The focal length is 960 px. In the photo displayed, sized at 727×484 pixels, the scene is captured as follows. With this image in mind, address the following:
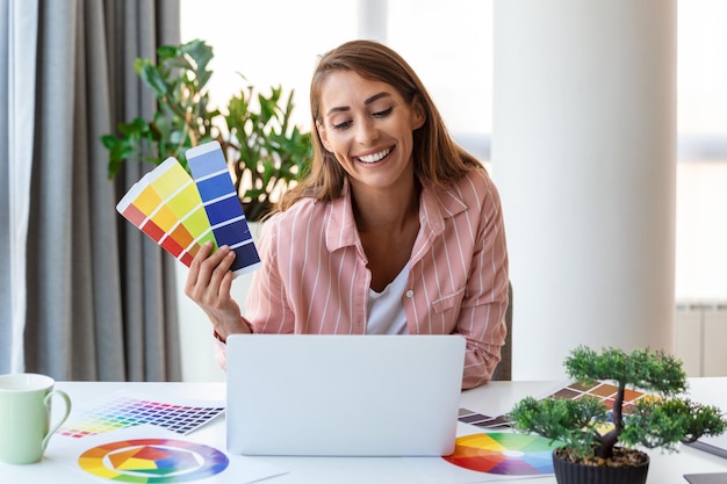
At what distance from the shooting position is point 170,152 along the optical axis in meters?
3.04

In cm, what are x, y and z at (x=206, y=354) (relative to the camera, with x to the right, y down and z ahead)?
(-51, 36, 310)

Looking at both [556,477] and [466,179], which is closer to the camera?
[556,477]

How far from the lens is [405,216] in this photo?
194 centimetres

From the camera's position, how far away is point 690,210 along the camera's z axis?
363 cm

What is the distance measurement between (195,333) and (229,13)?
1.19 meters

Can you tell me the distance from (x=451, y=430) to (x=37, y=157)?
2.01m

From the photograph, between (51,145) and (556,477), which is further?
(51,145)

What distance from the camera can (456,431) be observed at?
1.38 meters

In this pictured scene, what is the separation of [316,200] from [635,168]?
1217 mm

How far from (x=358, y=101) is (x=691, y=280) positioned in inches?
90.9

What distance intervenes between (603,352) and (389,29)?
8.69 ft

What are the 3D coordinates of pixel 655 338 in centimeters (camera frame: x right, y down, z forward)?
(86, 28, 281)

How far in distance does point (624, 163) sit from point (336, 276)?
1234 millimetres

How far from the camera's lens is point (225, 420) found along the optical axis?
4.30 ft

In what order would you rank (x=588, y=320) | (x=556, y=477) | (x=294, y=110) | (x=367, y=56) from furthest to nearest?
(x=294, y=110)
(x=588, y=320)
(x=367, y=56)
(x=556, y=477)

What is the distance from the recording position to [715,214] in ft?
11.9

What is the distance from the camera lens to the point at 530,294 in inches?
112

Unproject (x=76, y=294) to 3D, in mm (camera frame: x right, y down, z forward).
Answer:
(-914, 166, 3047)

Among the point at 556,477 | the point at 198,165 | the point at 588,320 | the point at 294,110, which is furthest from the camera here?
the point at 294,110

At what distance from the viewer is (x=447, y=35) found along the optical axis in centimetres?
354

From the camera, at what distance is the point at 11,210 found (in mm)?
2803

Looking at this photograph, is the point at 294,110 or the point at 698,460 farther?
the point at 294,110
